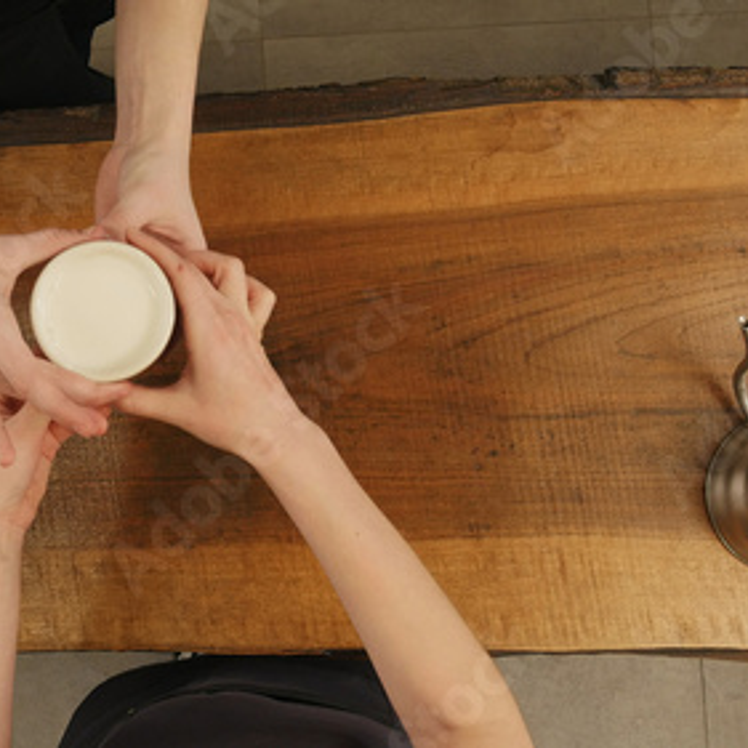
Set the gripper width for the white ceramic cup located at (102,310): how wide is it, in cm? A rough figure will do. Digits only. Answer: 9
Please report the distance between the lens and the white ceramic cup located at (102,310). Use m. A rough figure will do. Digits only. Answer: 0.69
